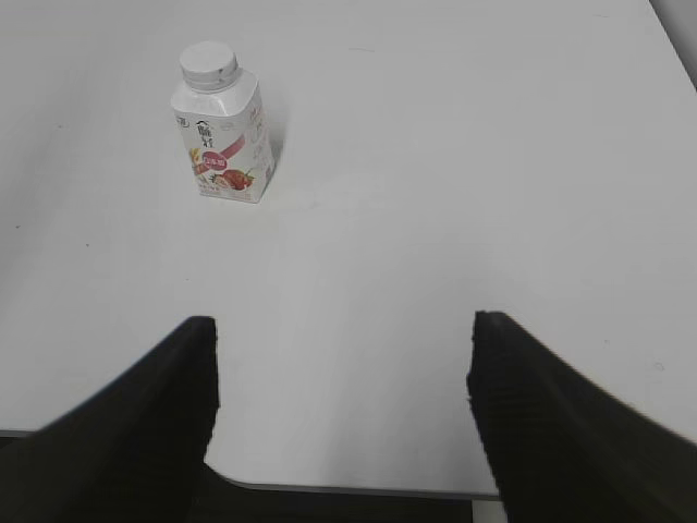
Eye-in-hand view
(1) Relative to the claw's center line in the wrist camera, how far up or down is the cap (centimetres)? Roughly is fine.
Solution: 3 centimetres up
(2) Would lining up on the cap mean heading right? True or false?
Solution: false
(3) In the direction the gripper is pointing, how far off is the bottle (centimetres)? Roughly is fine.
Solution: 30 centimetres
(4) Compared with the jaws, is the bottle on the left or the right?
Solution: left
